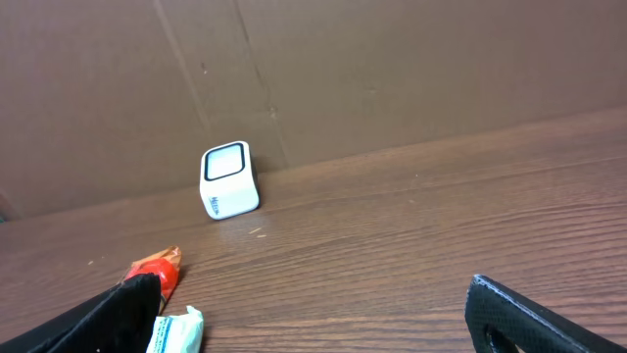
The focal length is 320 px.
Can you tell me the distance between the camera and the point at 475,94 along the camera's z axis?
1.817 ft

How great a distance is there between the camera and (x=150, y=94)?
627 mm

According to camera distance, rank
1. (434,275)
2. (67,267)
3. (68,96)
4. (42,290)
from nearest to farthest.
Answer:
1. (434,275)
2. (42,290)
3. (67,267)
4. (68,96)

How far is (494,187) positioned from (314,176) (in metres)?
0.30

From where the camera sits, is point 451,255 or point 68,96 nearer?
point 451,255

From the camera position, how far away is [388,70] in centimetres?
55.3

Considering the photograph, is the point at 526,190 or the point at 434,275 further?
the point at 526,190

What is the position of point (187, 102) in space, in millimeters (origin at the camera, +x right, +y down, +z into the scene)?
(-243, -143, 625)

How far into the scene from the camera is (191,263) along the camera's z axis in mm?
447

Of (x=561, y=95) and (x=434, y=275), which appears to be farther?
(x=561, y=95)

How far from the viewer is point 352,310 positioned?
30.8cm

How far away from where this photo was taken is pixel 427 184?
0.47 m

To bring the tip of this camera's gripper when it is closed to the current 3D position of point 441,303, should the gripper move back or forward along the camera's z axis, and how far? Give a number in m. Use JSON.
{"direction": "forward", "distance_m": 0.195}

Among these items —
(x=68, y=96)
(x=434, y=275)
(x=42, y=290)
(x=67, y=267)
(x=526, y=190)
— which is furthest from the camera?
(x=68, y=96)

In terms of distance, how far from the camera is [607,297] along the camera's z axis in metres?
0.26

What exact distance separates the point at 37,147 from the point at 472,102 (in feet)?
3.06

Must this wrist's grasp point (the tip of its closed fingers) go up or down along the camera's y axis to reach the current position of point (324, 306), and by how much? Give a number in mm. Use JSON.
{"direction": "down", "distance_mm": 98}

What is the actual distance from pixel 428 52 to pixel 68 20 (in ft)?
2.13

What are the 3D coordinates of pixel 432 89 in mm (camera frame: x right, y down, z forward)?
(215, -151, 559)

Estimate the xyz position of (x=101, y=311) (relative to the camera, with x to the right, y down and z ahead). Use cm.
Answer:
(-4.7, 3.1, 7.1)

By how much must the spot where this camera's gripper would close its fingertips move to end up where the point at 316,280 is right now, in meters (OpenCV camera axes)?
(0.007, 0.084, 0.262)

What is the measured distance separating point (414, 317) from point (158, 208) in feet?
1.79

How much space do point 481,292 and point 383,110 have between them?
1.739 feet

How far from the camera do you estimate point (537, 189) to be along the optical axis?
398 millimetres

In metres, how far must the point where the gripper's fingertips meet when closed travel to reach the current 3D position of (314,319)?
0.24

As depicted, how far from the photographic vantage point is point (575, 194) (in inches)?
14.61

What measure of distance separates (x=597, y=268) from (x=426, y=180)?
0.754ft
